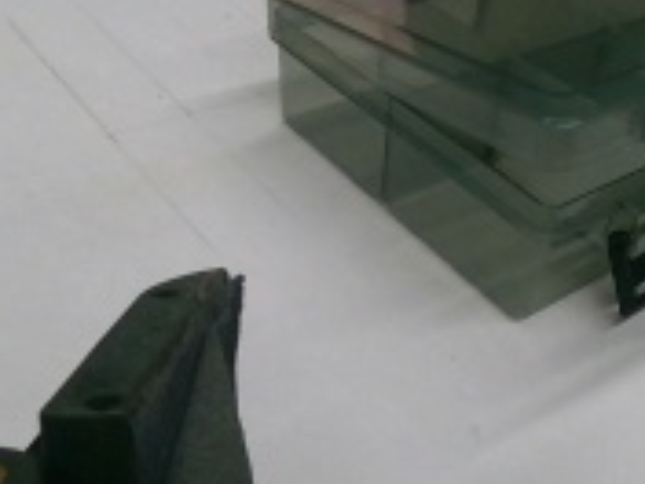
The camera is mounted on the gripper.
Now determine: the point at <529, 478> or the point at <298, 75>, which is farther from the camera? The point at <298, 75>.
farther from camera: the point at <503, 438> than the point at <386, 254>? No.
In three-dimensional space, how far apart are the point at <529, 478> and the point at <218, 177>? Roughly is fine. Approximately 6 in.
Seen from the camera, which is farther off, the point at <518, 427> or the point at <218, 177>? The point at <218, 177>.
